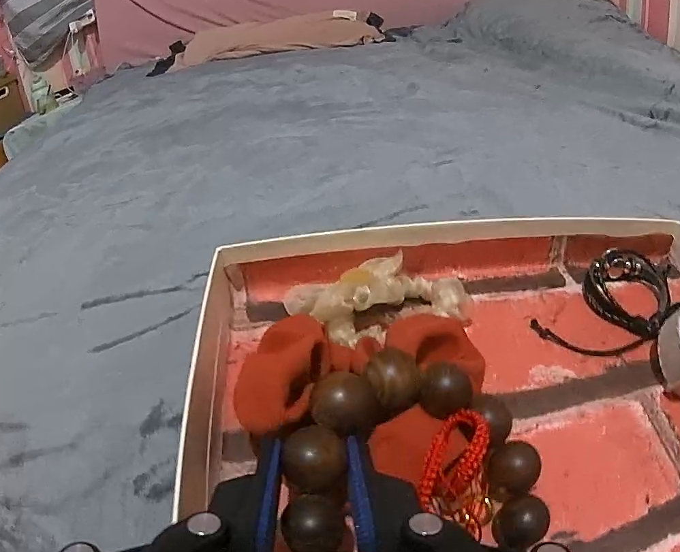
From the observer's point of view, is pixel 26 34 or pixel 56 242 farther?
pixel 26 34

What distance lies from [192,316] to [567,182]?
34.8 cm

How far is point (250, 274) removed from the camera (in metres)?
0.227

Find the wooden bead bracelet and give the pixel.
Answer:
[399,432]

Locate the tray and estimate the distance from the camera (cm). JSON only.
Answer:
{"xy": [202, 365], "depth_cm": 15.9}

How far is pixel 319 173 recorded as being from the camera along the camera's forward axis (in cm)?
37.4

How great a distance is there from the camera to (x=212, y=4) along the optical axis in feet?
4.328

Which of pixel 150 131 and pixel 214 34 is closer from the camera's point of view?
pixel 150 131

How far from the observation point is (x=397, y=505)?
79 mm

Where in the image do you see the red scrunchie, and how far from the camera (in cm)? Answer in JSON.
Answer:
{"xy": [284, 380], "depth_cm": 12.8}

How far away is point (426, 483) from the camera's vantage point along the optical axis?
4.35 inches

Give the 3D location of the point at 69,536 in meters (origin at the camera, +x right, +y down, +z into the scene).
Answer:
(-0.112, 0.104, 0.121)

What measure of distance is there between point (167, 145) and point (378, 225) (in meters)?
0.343

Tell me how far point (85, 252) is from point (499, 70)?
89.4cm

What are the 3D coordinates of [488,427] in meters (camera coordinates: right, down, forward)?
(0.046, 0.045, 0.116)

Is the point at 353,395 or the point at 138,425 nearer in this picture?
the point at 353,395

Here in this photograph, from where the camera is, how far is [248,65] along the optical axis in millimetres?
951

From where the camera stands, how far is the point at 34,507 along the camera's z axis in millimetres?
130

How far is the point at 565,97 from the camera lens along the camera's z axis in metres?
0.648

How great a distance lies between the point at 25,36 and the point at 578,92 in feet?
6.610

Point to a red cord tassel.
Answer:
[454,467]
